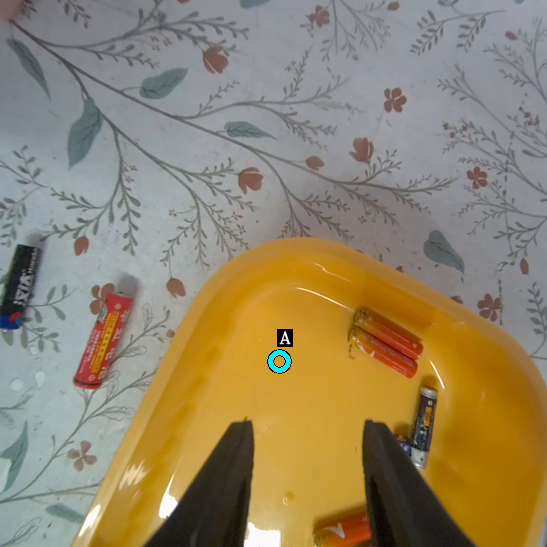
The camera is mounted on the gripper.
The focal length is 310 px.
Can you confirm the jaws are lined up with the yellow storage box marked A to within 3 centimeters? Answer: no
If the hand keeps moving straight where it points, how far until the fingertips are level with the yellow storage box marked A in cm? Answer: 7.7
